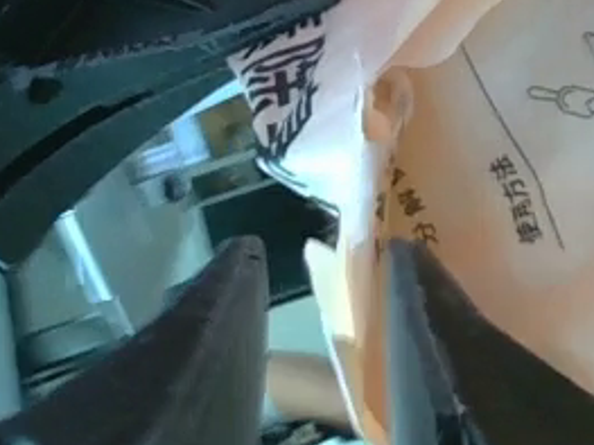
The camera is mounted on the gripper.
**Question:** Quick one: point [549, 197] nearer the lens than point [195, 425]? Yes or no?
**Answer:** No.

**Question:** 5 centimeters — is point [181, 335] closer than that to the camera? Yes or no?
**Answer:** No.

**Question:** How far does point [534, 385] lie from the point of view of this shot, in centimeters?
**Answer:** 8.7

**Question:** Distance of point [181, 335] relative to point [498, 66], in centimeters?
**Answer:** 13.2

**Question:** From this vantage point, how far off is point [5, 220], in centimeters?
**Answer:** 26.4

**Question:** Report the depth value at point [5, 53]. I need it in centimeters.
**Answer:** 24.7

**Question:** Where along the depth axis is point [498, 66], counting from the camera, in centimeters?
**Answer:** 21.2

